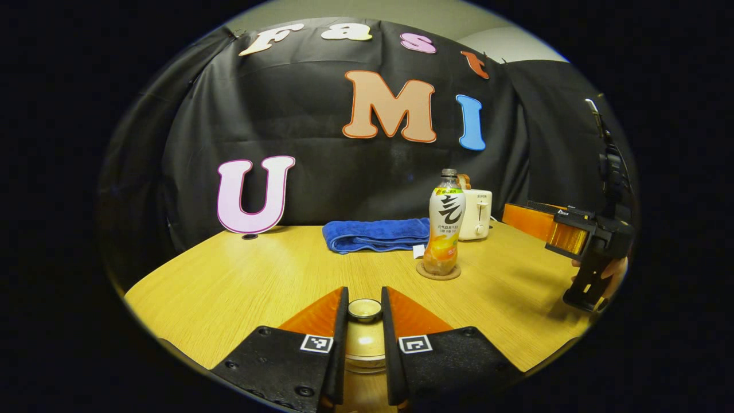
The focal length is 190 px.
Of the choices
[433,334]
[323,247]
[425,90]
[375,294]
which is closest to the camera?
[433,334]

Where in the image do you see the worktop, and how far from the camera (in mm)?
(258, 275), 276 mm

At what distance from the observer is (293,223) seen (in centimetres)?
63.5

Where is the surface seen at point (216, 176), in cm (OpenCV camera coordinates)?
(-56.2, -14.0, 51.3)

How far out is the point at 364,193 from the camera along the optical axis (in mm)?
644

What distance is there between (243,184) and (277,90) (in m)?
0.421

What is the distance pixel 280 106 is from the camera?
50.9 centimetres

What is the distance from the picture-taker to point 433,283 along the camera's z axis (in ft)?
0.893

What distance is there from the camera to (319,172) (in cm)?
60.0

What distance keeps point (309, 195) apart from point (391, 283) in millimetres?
455

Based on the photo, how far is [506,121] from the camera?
2.000ft

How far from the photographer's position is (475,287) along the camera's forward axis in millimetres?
239

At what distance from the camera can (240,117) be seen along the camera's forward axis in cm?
49.0

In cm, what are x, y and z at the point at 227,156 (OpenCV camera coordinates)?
(-51.3, -22.6, 51.5)

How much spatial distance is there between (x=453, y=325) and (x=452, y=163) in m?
0.671

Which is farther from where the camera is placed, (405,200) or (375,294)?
(405,200)

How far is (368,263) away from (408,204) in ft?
1.262

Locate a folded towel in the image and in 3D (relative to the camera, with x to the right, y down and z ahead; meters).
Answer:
(375, 235), at (0.026, 0.075, 0.469)

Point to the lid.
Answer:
(364, 322)

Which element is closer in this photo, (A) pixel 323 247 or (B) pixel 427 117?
(A) pixel 323 247
